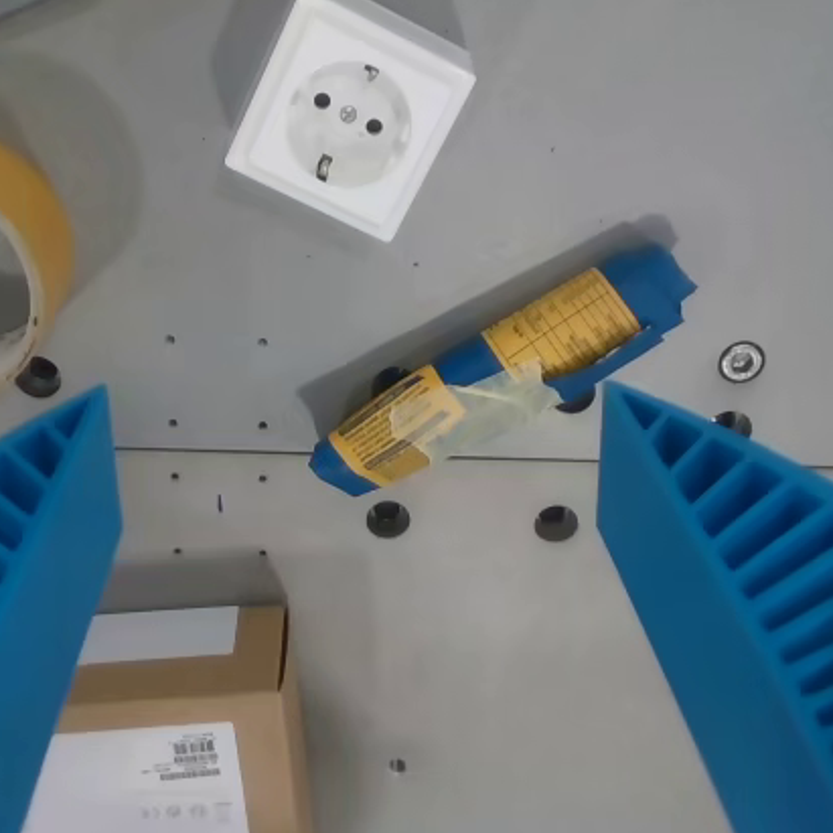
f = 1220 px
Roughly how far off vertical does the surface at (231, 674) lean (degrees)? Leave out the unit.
1
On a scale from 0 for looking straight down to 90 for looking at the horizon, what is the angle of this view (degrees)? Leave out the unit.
27
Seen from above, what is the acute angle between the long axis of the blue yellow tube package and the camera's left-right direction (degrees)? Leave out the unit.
29
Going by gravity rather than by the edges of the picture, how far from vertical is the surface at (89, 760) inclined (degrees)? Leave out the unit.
90
